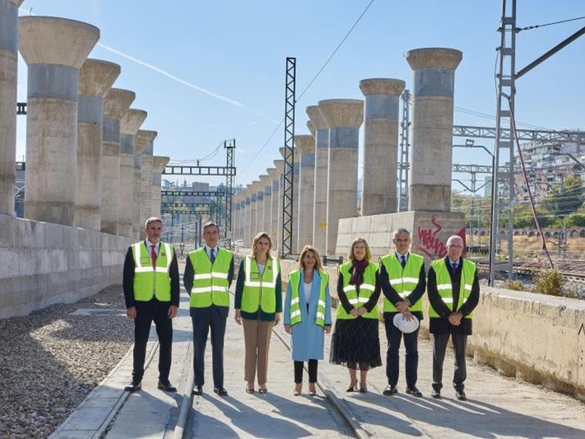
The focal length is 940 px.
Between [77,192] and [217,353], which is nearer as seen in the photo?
[217,353]

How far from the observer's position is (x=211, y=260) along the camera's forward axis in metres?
10.2

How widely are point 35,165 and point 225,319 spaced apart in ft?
66.4

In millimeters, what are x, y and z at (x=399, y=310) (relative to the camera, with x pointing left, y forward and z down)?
(-1148, 10080, 975)

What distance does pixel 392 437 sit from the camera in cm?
791

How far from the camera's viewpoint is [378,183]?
35537 millimetres

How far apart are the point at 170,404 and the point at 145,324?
3.64ft

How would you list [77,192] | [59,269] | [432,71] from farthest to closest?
[77,192], [432,71], [59,269]

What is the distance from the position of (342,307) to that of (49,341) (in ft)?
20.9

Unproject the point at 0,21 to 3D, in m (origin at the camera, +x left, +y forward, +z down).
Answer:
(6.36, 20.46, -4.32)

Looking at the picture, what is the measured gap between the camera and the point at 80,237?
27692mm

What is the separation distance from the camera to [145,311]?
397 inches

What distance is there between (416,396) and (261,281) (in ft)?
6.85

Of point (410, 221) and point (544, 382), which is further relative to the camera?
point (410, 221)

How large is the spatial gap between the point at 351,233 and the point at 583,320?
26092mm

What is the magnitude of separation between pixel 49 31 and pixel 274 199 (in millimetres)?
51205

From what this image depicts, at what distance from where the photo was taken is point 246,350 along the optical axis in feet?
33.7

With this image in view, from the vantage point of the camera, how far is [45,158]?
2899 cm

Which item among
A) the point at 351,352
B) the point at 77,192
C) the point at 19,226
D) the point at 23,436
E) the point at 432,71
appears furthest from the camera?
the point at 77,192

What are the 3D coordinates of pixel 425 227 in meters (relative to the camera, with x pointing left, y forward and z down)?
(-3.83, 27.15, 0.24)

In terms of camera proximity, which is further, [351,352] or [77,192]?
[77,192]

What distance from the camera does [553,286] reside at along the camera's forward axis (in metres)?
23.0

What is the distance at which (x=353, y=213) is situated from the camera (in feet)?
147
